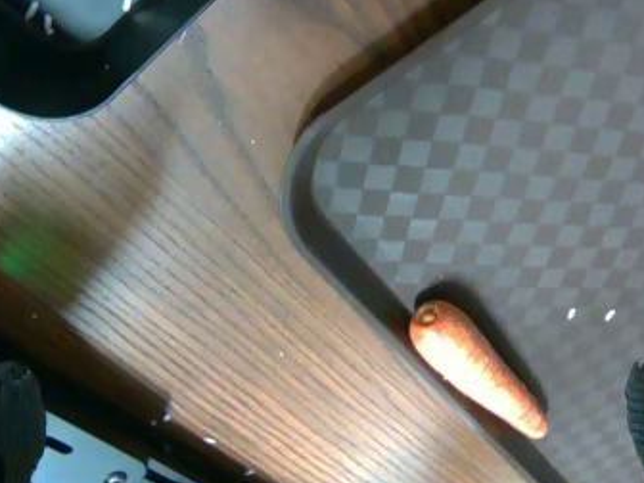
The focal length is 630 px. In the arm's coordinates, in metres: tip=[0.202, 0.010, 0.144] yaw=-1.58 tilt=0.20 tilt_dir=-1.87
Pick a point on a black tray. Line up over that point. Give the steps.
Black tray: pixel (50, 77)
Where the gripper would land: (248, 63)
Gap right in the picture ≈ -0.063 m
Gap up in the picture ≈ 0.005 m (as if seen from straight overhead; perspective puts the point's pixel below the landing spot)
Picture right, in the arm's axes = (cos(yaw), sin(yaw)) = (cos(-1.58), sin(-1.58)) = (-0.009, -1.000)
Picture up, in the arm's axes = (-sin(yaw), cos(yaw)) = (1.000, -0.009)
Move = gap right × picture right + gap up × picture up = -0.063 × (-0.009, -1.000) + 0.005 × (1.000, -0.009) = (0.006, 0.063) m
Goal = tip + move = (0.202, 0.010) + (0.006, 0.063) = (0.208, 0.073) m
Distance to move = √(0.006² + 0.063²) = 0.063 m
Lined up already (within 0.02 m)? 0.063 ≥ 0.02, so no
